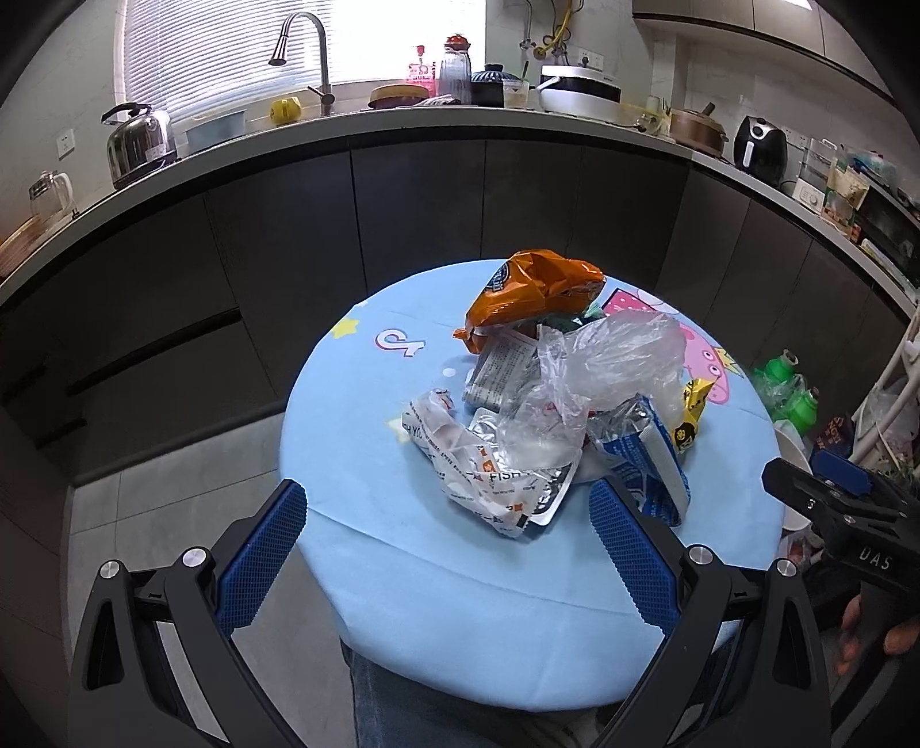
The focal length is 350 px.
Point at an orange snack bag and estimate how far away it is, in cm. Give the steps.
Location: (535, 288)
Endpoints: (510, 256), (535, 320)
Size in pixels = sqrt((535 - 510)^2 + (320 - 256)^2) = 69 px
Real size ≈ 5.5 cm
Distance = focal length * real size / size in pixels = 350 * 5.5 / 69 = 27.9 cm
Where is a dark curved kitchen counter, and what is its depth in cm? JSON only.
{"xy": [403, 133], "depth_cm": 64.4}
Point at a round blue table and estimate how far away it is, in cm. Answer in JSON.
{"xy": [437, 576], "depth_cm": 22.0}
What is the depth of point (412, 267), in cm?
90.5
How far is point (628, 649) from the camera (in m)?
0.17
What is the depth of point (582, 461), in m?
0.26
